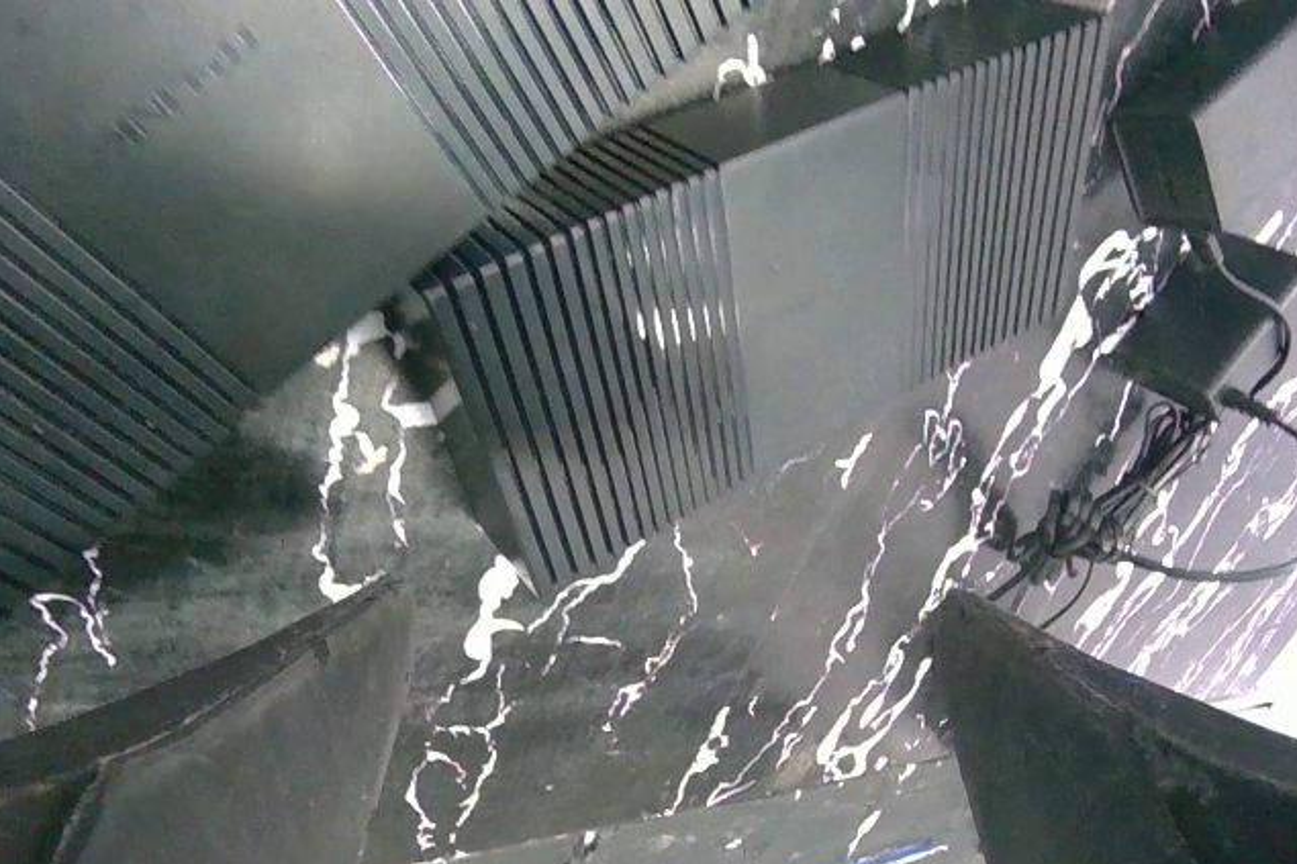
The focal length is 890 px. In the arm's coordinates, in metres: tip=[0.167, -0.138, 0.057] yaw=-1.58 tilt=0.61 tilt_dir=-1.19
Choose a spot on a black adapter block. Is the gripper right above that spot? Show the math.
Black adapter block: pixel (1232, 121)
Spot straight below the gripper: (609, 534)
Gap right in the picture ≈ 0.171 m
Gap up in the picture ≈ 0.050 m
Picture right, in the arm's axes = (cos(yaw), sin(yaw)) = (cos(-1.58), sin(-1.58)) = (-0.009, -1.000)
Picture up, in the arm's axes = (-sin(yaw), cos(yaw)) = (1.000, -0.009)
Move = gap right × picture right + gap up × picture up = 0.171 × (-0.009, -1.000) + 0.050 × (1.000, -0.009) = (0.048, -0.171) m
Target = tip + move = (0.167, -0.138) + (0.048, -0.171) = (0.215, -0.309) m
Distance to move = √(0.048² + (-0.171)²) = 0.178 m
Lined up (within 0.02 m)? 0.178 ≥ 0.02, so no
